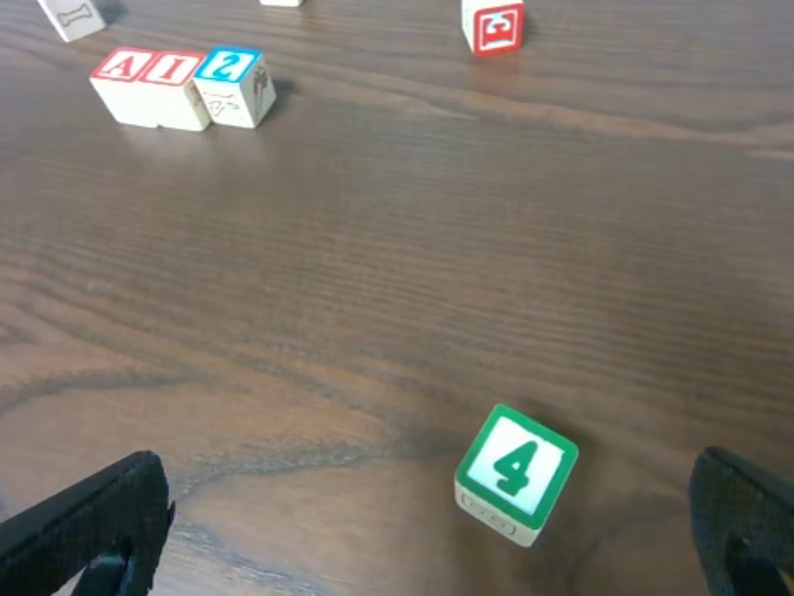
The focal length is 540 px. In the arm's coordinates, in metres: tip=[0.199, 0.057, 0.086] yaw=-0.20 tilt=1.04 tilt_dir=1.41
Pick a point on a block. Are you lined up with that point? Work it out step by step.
Block: at (515, 469)
Going straight down, the gripper lands at: (444, 572)
Gap right in the image: about 0.024 m
Gap up in the image: about 0.024 m
Image right, in the arm's axes = (cos(yaw), sin(yaw)) = (cos(-0.20), sin(-0.20)) = (0.980, -0.199)
Image up, in the arm's axes = (-sin(yaw), cos(yaw)) = (0.199, 0.980)
Move = gap right * image right + gap up * image up = 0.024 * (0.980, -0.199) + 0.024 * (0.199, 0.980) = (0.028, 0.019) m
Goal = tip + move = (0.199, 0.057) + (0.028, 0.019) = (0.227, 0.076) m
Length of the move = sqrt(0.028^2 + 0.019^2) = 0.034 m
Lined up (within 0.02 m)? 0.034 >= 0.02, so no
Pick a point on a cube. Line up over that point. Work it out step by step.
Cube: at (488, 32)
Going straight down, the gripper lands at: (444, 572)
Gap right in the image: about 0.034 m
Gap up in the image: about 0.285 m
Image right, in the arm's axes = (cos(yaw), sin(yaw)) = (cos(-0.20), sin(-0.20)) = (0.980, -0.199)
Image up, in the arm's axes = (-sin(yaw), cos(yaw)) = (0.199, 0.980)
Move = gap right * image right + gap up * image up = 0.034 * (0.980, -0.199) + 0.285 * (0.199, 0.980) = (0.090, 0.273) m
Goal = tip + move = (0.199, 0.057) + (0.090, 0.273) = (0.289, 0.330) m
Length of the move = sqrt(0.090^2 + 0.273^2) = 0.287 m
Lined up to begin with (within 0.02 m)? 0.287 >= 0.02, so no
